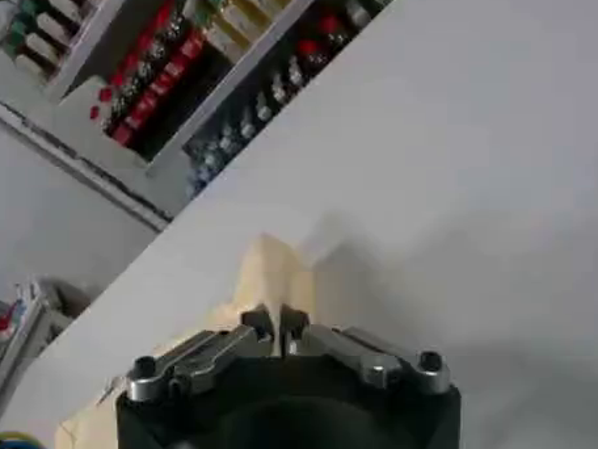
Quick one: the spot at pixel 46,227 nearer the lens than the spot at pixel 303,19? True or false?

false

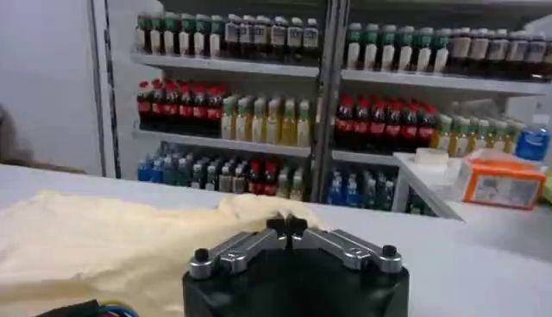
Quick one: the spot at pixel 168,97 nearer the lens than the cream fabric at 95,241? True or false?

false

